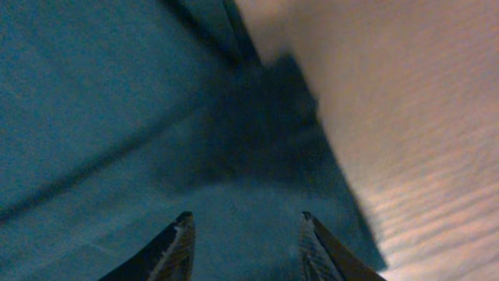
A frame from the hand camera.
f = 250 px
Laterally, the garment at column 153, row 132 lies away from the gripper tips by 2.1 in to the left.
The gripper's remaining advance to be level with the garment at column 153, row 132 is 2.4 in.
